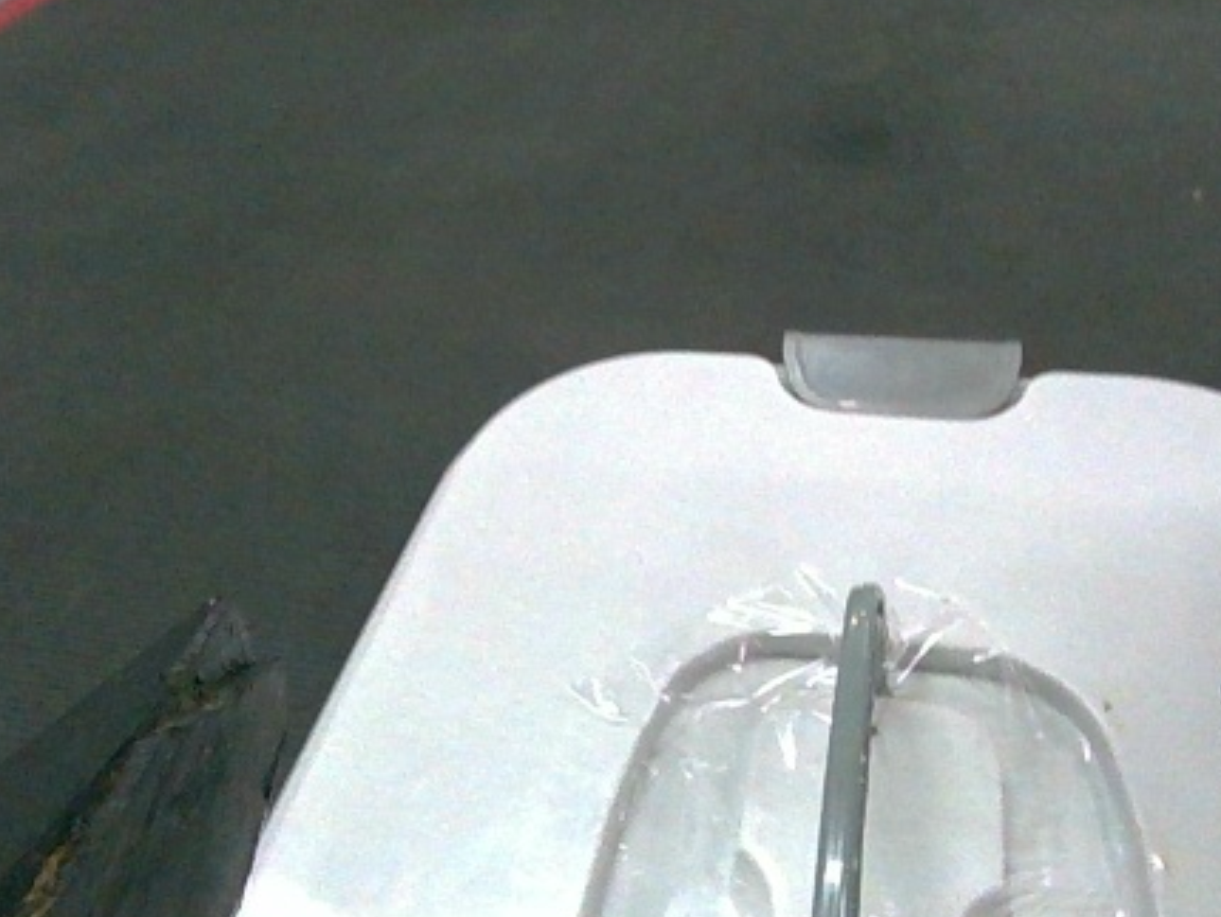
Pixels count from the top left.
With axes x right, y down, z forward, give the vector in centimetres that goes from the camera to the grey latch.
(7.8, -0.2, 31.4)
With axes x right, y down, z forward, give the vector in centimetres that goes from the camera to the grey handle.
(4.5, 5.4, 23.8)
